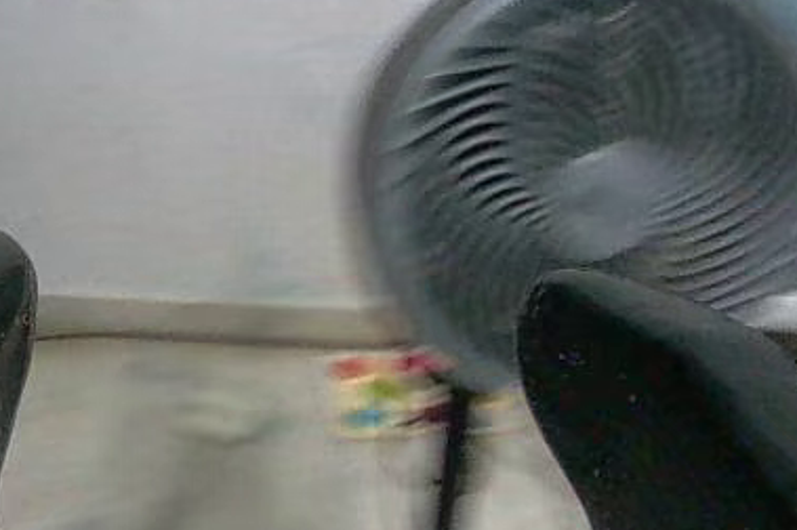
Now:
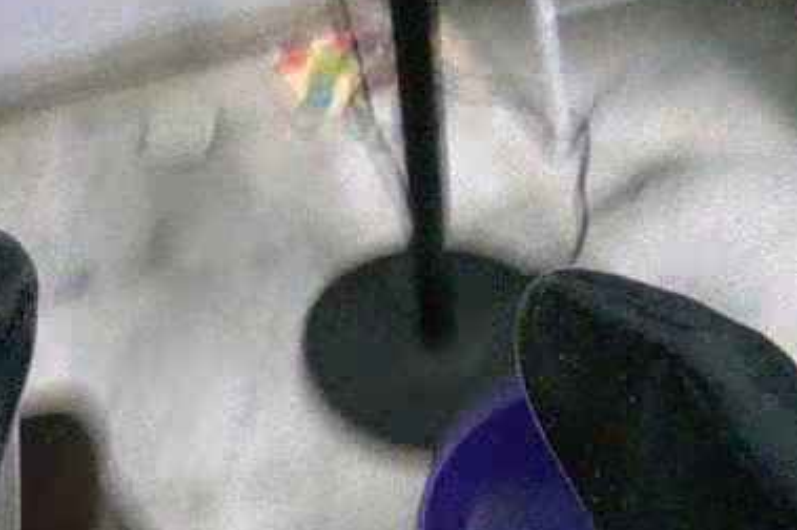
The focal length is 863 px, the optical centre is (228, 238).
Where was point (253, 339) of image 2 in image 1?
out of view
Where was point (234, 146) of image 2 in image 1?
[270, 439]
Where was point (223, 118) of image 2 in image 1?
[269, 405]
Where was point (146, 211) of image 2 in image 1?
[168, 482]
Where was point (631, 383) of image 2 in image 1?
on the gripper
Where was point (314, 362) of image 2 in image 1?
out of view
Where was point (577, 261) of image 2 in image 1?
out of view
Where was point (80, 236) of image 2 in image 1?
[99, 488]
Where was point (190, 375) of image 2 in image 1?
out of view
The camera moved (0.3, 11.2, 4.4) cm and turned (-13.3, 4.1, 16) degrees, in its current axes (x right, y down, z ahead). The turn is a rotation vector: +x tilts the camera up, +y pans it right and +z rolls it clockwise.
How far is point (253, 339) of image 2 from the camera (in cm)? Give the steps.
Match in image 1: out of view, so can't triangulate
Estimated depth: about 96.4 cm
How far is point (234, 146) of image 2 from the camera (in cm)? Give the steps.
Match in image 1: (270, 439)
Lens distortion: small
Without the rotation = (270, 439) rotated by (13.3, -4.1, -16) degrees = (233, 227)
Parallax in y = 227 - 146 = 81 px
Pixels from centre = 227 - 238 = -11 px
Depth = (focal length * move down - pixels from centre * move ahead) / parallax = (863 * 11.2 - (-11) * 4.4) / 81 = (9665.6 - (-48.4)) / 81 = 9714 / 81 = 119.9 cm
